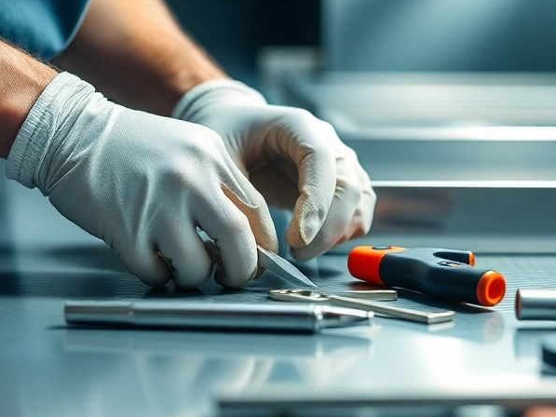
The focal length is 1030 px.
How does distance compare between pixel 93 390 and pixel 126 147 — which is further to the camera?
pixel 126 147

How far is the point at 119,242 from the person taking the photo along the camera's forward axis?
91 cm

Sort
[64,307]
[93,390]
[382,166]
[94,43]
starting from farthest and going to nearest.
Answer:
[94,43] → [382,166] → [64,307] → [93,390]

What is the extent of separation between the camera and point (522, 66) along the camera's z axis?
113 inches

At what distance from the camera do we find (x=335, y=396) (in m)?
0.55

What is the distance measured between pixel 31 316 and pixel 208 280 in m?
0.19

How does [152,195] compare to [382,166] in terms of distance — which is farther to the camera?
[382,166]

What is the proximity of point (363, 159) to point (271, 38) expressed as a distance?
239 centimetres

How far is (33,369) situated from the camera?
672 mm

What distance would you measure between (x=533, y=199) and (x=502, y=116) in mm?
992

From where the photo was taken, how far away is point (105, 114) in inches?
37.8

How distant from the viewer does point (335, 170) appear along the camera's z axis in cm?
100

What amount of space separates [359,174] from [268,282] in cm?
16

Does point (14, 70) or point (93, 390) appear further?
point (14, 70)

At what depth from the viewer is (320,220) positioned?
960 millimetres

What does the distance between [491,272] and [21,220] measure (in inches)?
26.5

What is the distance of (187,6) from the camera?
141 inches

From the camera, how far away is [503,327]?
765mm

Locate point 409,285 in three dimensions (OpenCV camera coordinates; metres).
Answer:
(0.11, 0.06, 0.86)

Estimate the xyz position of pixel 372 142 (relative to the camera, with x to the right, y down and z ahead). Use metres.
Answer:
(0.12, -0.08, 1.33)

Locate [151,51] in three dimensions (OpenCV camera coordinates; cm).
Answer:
(-19, -23, 150)

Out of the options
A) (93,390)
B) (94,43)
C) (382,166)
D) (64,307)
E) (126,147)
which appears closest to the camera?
(93,390)

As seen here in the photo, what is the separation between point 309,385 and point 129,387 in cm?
11
